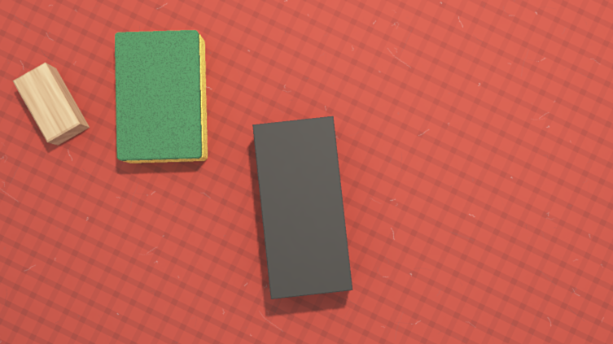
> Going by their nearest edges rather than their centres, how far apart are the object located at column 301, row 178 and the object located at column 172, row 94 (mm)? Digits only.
46
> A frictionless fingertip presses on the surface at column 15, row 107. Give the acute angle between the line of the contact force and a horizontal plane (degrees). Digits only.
90
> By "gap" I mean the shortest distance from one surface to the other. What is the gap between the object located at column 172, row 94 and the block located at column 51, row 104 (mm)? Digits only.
34
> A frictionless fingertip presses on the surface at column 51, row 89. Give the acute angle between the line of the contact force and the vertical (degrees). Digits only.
1
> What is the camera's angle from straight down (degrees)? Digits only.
5
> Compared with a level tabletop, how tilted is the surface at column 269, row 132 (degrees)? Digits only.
0
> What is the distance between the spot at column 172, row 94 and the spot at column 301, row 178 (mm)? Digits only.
133
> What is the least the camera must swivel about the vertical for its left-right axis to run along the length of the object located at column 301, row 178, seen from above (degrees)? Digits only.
84
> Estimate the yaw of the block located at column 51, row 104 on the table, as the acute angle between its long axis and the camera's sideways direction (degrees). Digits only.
60
